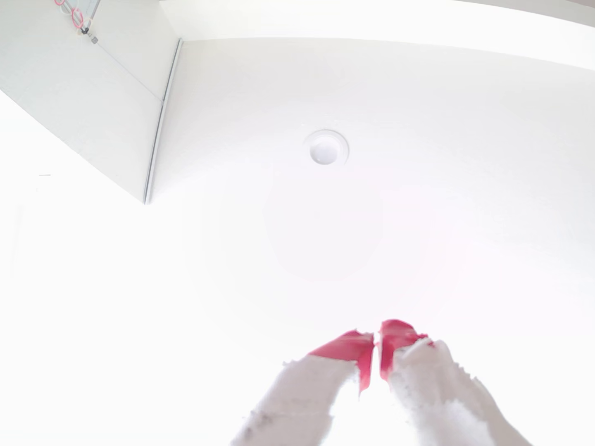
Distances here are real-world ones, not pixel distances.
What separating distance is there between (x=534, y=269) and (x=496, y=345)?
0.582 feet

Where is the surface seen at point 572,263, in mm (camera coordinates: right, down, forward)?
(573, 84, 938)

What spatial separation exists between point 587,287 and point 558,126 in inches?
15.08

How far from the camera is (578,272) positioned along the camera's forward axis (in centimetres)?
93.0

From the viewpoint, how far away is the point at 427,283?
0.960 meters

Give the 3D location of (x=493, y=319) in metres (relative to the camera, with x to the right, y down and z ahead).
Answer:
(0.379, 0.190, 0.924)

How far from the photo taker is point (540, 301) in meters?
0.924

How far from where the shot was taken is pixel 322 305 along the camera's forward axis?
97.0cm

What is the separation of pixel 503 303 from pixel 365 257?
0.293 meters

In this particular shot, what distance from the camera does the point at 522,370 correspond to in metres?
0.887

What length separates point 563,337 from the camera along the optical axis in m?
0.896

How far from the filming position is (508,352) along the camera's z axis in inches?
35.48

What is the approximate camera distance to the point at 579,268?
933mm

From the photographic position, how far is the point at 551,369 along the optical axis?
880mm

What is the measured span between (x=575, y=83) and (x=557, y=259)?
473 millimetres

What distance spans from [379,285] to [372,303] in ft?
0.122

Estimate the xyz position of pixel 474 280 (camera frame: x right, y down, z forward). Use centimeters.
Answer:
(34.5, 11.3, 95.1)
